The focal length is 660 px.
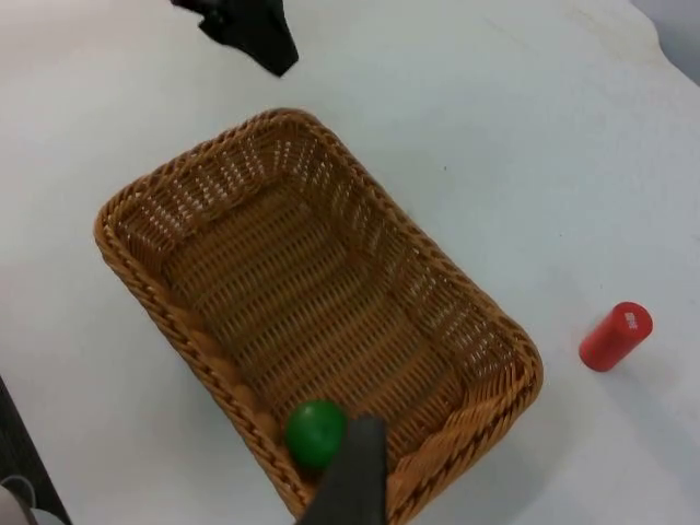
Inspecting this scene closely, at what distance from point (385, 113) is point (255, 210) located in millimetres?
165

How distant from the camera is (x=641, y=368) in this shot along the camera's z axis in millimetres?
512

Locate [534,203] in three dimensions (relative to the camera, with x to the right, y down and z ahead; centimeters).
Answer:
(16.1, -6.8, 58.1)

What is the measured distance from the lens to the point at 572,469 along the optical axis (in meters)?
0.470

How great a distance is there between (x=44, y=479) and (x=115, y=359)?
9.0 centimetres

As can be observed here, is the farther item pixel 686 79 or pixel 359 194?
pixel 686 79

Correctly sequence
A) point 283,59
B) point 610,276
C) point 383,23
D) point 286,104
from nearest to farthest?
point 283,59
point 610,276
point 286,104
point 383,23

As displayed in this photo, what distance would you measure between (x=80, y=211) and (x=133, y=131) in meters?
0.090

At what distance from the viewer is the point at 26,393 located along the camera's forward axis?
1.529 feet

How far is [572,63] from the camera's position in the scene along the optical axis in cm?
66.9

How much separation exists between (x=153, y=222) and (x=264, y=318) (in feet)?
0.356

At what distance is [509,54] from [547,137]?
0.355 feet

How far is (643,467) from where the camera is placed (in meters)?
0.475

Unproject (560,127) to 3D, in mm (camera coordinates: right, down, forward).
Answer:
(198, -144, 626)

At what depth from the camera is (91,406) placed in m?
0.465

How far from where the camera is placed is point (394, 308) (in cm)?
51.1

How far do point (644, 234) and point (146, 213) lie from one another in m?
0.410

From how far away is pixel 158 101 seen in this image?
1.973 feet

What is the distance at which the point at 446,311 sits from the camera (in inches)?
18.94

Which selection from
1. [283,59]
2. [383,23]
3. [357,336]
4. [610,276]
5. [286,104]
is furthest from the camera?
[383,23]

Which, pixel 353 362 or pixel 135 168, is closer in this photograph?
pixel 353 362

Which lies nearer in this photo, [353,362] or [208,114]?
[353,362]

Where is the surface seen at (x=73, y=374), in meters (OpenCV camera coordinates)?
(-0.194, 0.066, 0.475)
